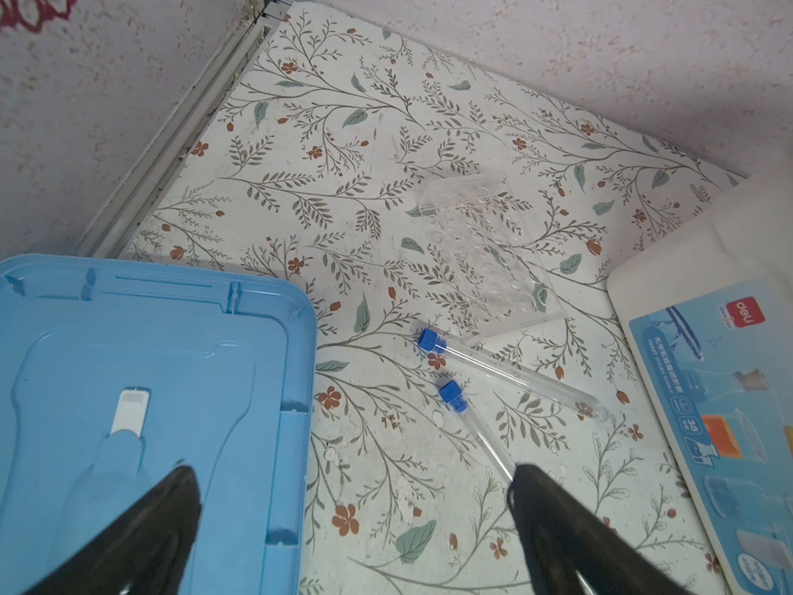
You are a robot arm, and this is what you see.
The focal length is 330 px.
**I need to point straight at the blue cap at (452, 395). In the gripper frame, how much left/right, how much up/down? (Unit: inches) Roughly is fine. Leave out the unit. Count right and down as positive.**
(3, 4)

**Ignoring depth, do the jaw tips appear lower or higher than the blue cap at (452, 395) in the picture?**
lower

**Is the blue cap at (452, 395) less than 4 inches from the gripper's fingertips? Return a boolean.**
false

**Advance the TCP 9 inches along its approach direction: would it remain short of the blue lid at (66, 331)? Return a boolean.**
false

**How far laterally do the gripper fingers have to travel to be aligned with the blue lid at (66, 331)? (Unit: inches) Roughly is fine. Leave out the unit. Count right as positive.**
-8

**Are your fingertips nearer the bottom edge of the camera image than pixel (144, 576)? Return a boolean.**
false

